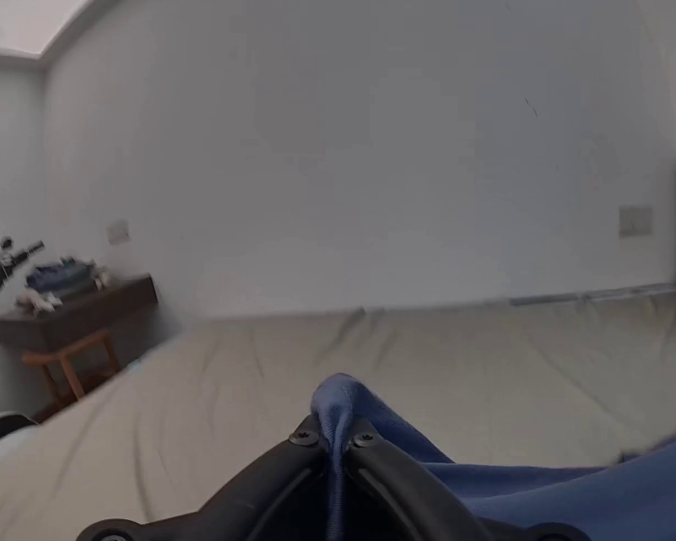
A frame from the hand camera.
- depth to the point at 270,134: 1029 mm.
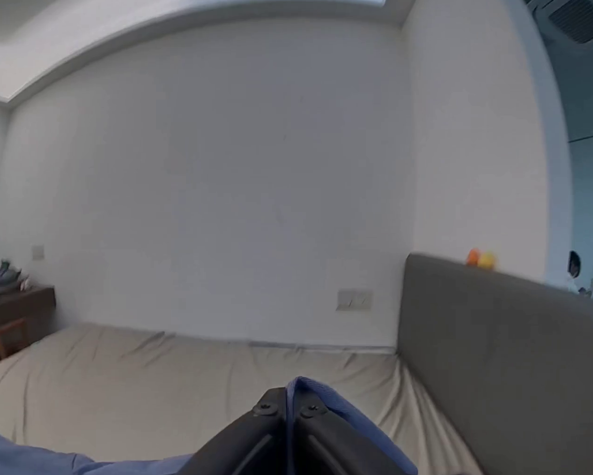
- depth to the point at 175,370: 990 mm.
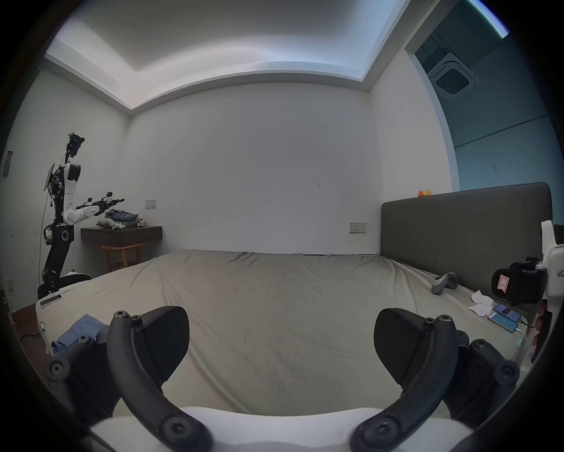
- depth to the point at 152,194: 1477 mm.
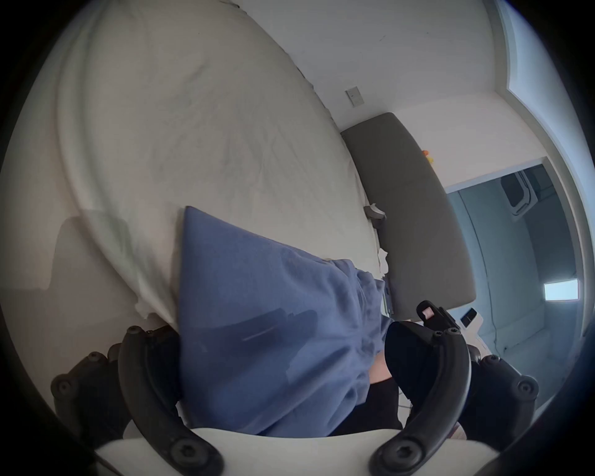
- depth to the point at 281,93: 309 mm.
